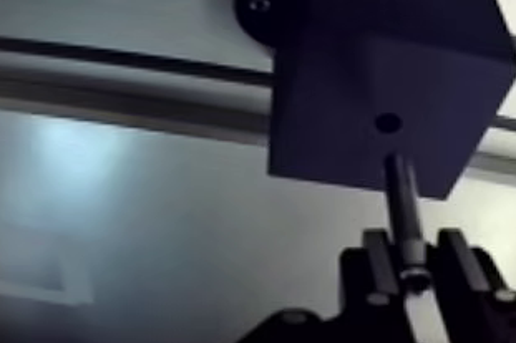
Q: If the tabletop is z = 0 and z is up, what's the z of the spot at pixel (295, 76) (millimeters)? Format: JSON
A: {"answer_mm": 69}
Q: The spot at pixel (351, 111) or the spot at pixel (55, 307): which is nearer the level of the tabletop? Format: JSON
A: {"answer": "spot at pixel (55, 307)"}
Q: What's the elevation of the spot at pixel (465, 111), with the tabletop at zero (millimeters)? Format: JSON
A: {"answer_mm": 68}
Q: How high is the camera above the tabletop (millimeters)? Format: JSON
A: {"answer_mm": 235}
